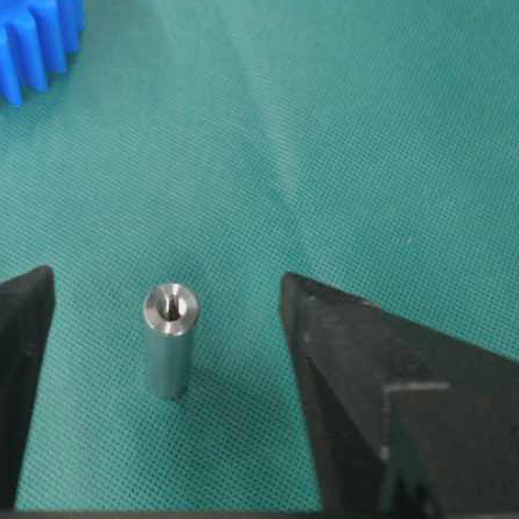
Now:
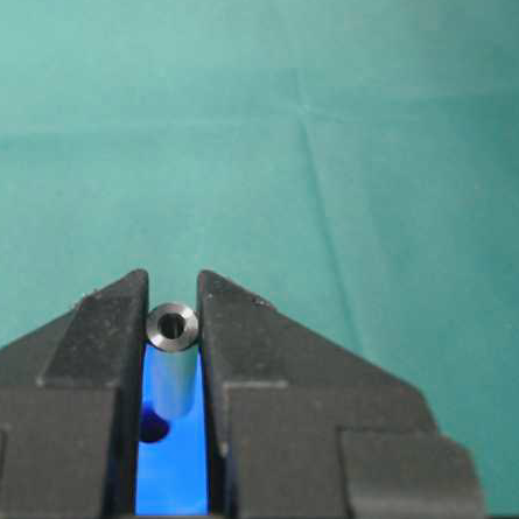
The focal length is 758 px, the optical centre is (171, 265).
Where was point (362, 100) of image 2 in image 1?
out of view
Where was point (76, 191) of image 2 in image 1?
out of view
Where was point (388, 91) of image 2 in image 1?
out of view
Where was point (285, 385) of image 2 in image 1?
on the gripper
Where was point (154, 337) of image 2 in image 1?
moved
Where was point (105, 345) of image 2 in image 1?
on the gripper
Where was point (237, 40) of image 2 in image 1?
out of view
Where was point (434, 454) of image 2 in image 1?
on the gripper
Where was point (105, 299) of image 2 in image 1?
on the gripper
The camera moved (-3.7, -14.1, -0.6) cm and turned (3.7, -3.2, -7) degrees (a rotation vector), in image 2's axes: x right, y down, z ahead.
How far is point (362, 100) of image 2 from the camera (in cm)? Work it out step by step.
Match in image 1: out of view, so can't triangulate
Estimated depth: about 35.4 cm
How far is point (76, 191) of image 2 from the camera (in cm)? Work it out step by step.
Match in image 1: out of view, so can't triangulate
Estimated depth: about 32.5 cm
